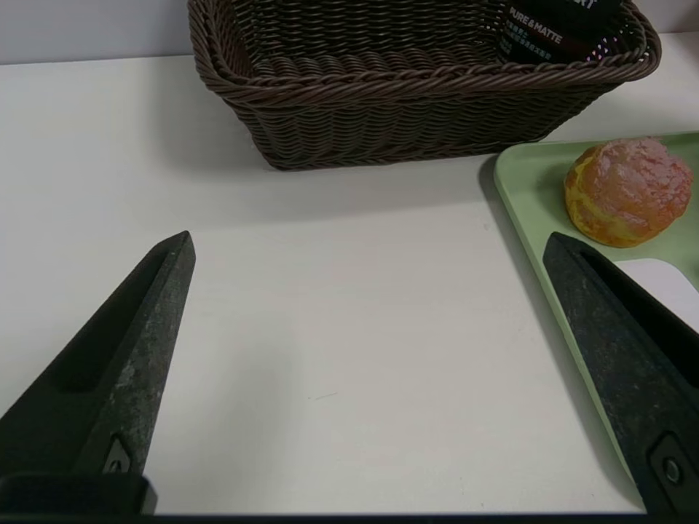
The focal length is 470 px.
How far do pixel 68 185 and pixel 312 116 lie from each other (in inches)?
7.55

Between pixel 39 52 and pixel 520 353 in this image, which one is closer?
pixel 520 353

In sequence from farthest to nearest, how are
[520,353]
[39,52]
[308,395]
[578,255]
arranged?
[39,52]
[520,353]
[308,395]
[578,255]

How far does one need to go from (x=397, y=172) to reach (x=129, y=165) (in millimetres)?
204

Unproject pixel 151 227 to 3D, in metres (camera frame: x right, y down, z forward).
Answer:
(-0.137, -0.024, 0.318)

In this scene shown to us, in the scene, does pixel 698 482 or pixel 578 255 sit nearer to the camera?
pixel 698 482

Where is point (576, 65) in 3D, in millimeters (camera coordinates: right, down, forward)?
(137, -119, 287)

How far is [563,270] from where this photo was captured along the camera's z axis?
11.4 cm

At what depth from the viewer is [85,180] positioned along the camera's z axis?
33.7cm

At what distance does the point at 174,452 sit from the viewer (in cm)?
24.1

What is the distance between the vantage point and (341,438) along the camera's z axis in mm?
251

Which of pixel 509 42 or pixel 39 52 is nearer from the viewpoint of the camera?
pixel 509 42

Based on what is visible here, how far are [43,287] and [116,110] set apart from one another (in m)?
0.17

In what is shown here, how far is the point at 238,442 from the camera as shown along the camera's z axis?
0.25 meters

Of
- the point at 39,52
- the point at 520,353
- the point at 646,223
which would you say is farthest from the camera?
the point at 39,52

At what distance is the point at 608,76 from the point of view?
28.7 centimetres

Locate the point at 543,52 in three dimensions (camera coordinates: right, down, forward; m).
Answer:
(0.131, -0.142, 0.321)

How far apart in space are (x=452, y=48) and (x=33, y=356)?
1.378 ft

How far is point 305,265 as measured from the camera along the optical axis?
310 mm

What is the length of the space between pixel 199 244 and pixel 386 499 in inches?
7.59

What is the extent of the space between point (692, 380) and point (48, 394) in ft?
0.34

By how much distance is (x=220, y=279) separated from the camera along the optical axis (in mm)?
299

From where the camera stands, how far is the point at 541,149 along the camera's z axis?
1.213 feet
